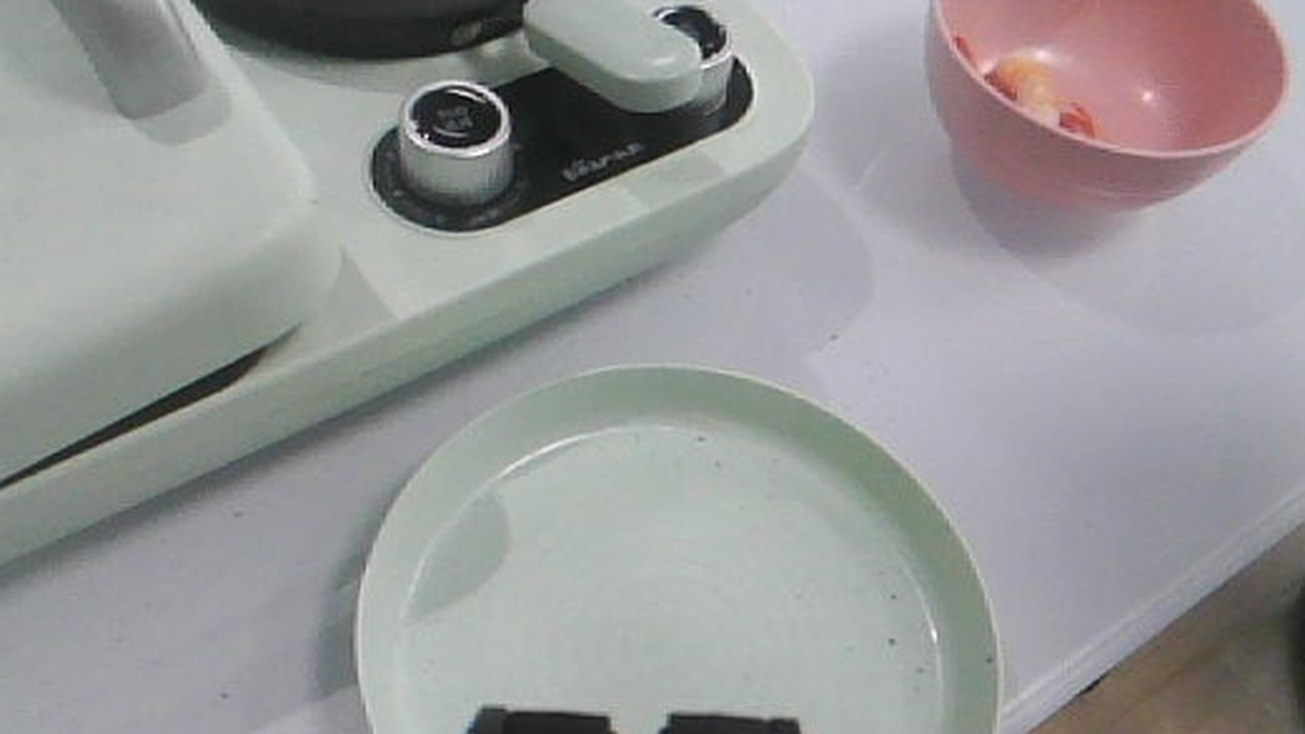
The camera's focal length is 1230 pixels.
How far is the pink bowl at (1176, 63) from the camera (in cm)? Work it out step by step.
Real size ≈ 12.9 cm
Edges: (933, 92), (1283, 92)
Size in pixels = 1283 - 933 = 350 px
Distance = focal length * real size / size in pixels = 1230 * 12.9 / 350 = 45.3 cm
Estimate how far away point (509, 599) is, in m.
0.368
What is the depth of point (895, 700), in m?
0.366
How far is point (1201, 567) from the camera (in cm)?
41.3
